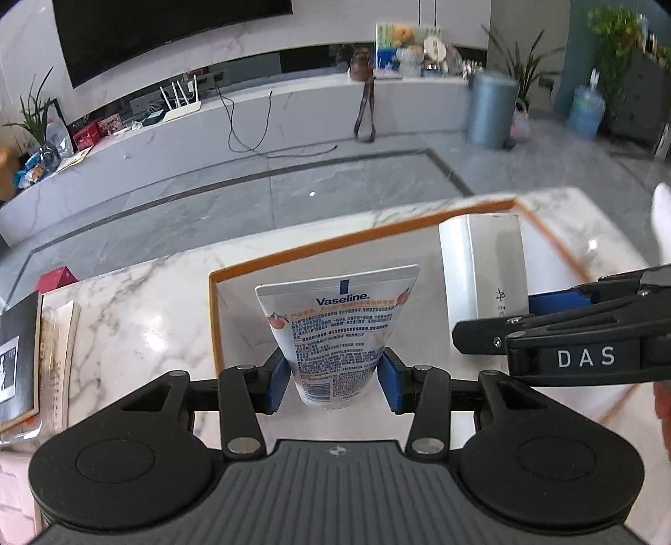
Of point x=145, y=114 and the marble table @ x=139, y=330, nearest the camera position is the marble table @ x=139, y=330.
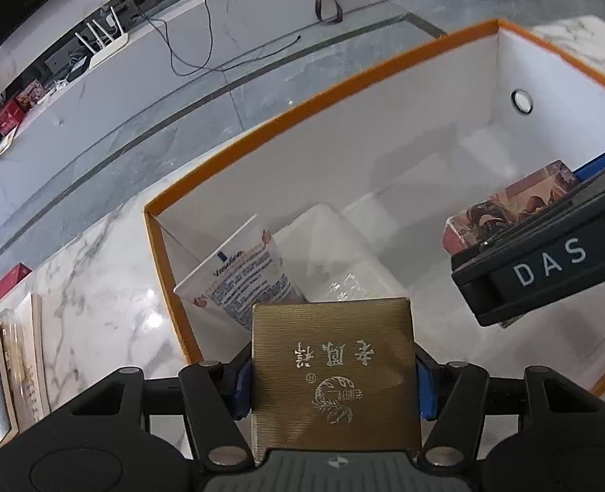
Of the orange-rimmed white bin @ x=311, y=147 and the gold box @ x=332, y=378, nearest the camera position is the gold box.
